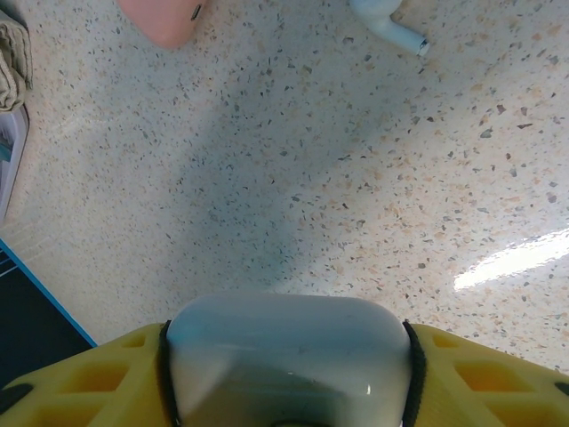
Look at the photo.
How far back from the lens is point (29, 219)? Use inches. Format: JSON
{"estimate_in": 17.2}
Compare the depth of point (281, 90) and point (96, 132). Which is farther? Format: JSON
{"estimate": "point (96, 132)"}
Q: distance between point (46, 315) and point (29, 219)? Use inches. Format: JSON
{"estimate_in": 10.1}
